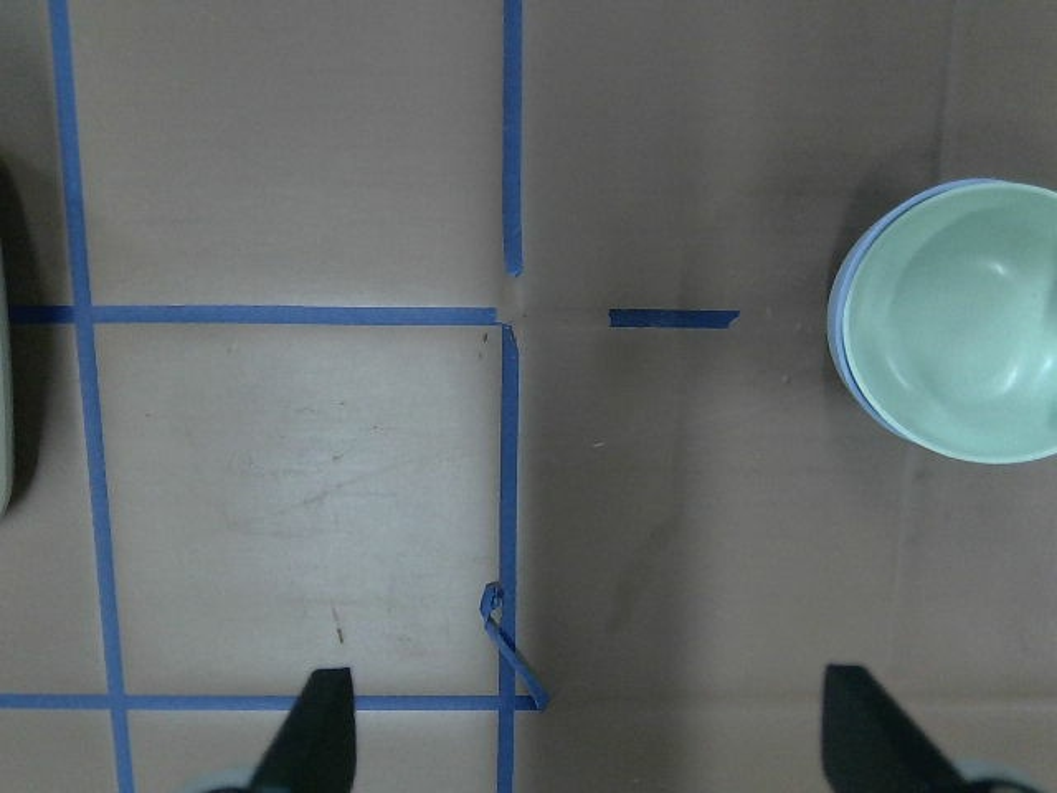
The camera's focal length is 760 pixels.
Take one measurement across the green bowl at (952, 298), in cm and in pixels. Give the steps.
True size ≈ 13.3 cm
Edge pixels: (949, 192), (949, 455)
Size in the image = 455 - 192 = 263 px
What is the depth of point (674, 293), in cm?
43.4
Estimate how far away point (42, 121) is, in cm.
41.1
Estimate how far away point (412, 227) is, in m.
0.42
